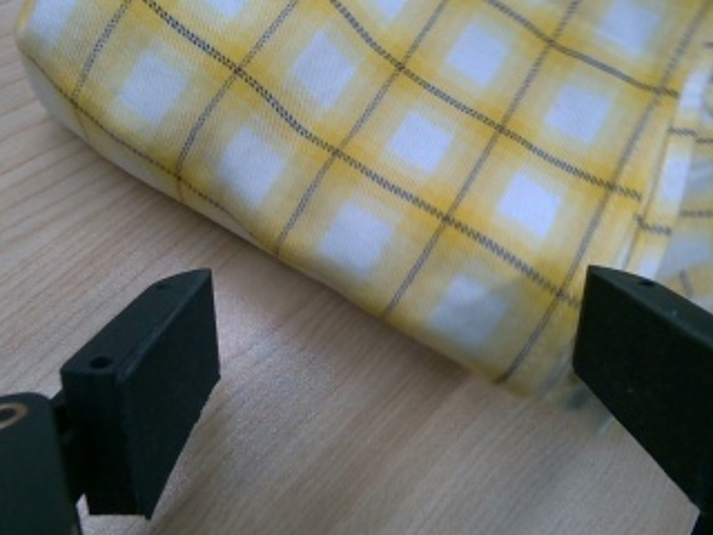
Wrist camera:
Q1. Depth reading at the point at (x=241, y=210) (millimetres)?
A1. Looking through the camera, the point at (x=241, y=210) is about 124 mm away.

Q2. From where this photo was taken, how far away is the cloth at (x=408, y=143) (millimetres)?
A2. In this image, the depth of the cloth at (x=408, y=143) is roughly 124 mm.

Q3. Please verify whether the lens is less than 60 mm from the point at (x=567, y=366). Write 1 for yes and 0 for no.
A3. 0

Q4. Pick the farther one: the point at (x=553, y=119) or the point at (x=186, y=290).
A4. Comparing how far the point at (x=553, y=119) and the point at (x=186, y=290) are from the camera, the farther is the point at (x=553, y=119).

